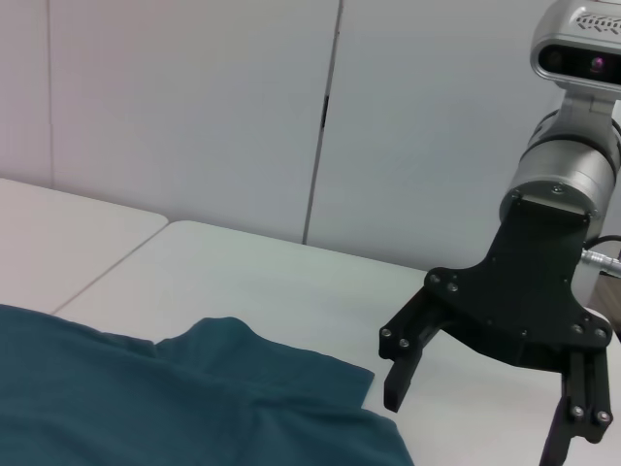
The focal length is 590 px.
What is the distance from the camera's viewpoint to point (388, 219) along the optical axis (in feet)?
2.646

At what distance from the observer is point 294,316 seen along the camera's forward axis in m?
0.645

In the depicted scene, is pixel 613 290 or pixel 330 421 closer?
pixel 330 421

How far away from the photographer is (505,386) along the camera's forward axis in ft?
1.895

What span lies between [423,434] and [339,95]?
436 mm

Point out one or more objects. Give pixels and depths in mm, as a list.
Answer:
- shirt (146, 408): 472 mm

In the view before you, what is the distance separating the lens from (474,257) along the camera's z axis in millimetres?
804

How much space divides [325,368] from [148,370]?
15.9 cm

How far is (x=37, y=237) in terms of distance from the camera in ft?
2.404

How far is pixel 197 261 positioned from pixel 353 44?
0.331 metres

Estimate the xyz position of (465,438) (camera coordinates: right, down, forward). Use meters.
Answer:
(0.135, 0.170, 0.502)

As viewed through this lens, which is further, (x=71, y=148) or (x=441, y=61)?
(x=71, y=148)

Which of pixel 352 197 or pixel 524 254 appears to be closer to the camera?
pixel 524 254

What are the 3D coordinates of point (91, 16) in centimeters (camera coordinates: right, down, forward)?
(-28.0, -29.0, 78.7)

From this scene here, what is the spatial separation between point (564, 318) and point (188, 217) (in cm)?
64.9

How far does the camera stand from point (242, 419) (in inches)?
18.72

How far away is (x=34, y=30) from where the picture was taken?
31.87 inches

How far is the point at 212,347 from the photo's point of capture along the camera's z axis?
1.842 ft
